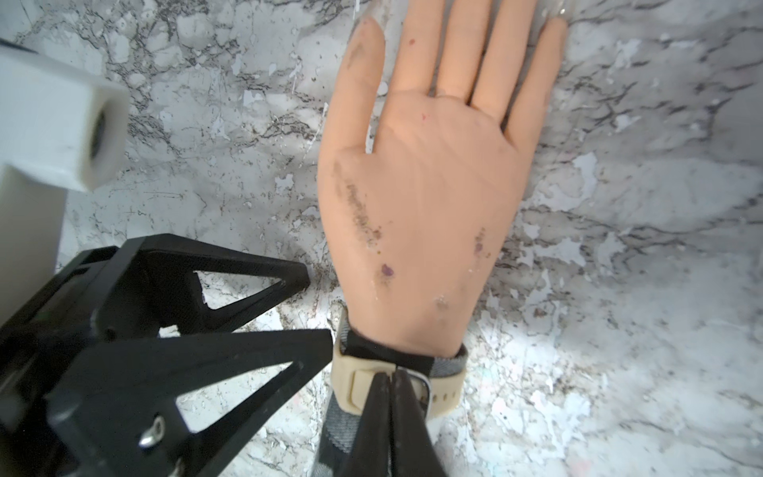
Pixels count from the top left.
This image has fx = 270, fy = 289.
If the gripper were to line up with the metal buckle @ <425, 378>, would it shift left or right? right
